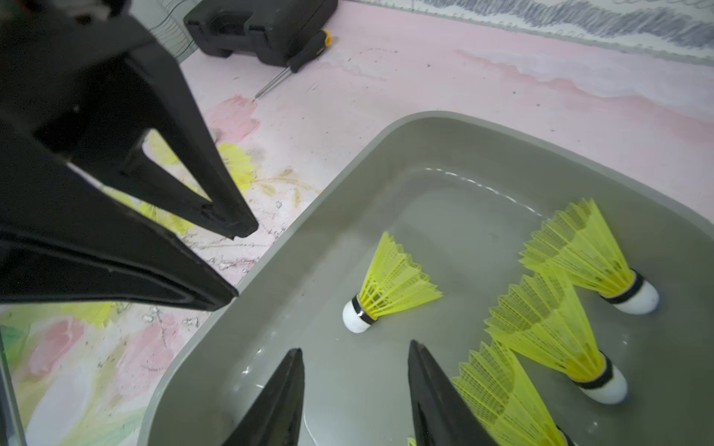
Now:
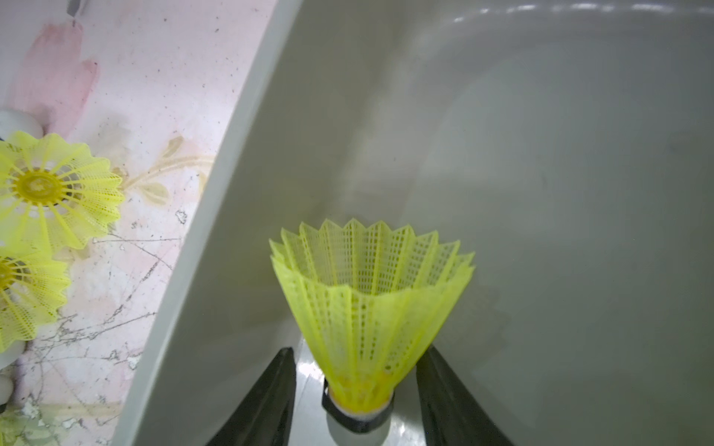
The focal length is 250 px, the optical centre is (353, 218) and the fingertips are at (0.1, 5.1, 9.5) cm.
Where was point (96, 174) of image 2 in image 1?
[239, 170]
